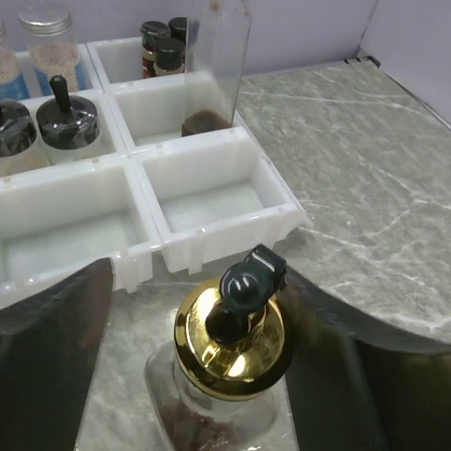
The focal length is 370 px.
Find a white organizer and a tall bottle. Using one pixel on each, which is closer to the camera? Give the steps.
White organizer: at (199, 197), depth ≈ 46.9 cm
Tall bottle: at (218, 23), depth ≈ 36.7 cm
Compare the depths: 36.7 < 46.9
Answer: tall bottle
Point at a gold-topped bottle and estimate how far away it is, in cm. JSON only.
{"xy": [209, 378], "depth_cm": 10.5}
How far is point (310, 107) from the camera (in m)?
0.605
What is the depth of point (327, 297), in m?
0.101
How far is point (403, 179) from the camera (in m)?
0.522
